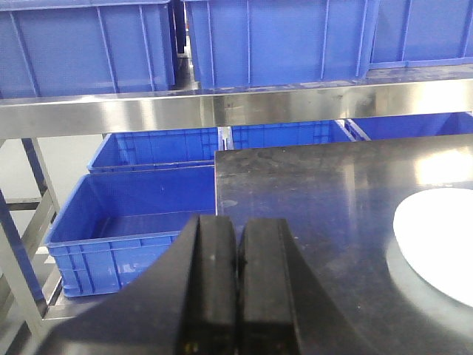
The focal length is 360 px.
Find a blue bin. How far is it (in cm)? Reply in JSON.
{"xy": [252, 42], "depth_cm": 62.9}
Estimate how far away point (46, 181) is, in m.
1.480
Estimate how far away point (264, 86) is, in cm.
64.9
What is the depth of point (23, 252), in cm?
79.0
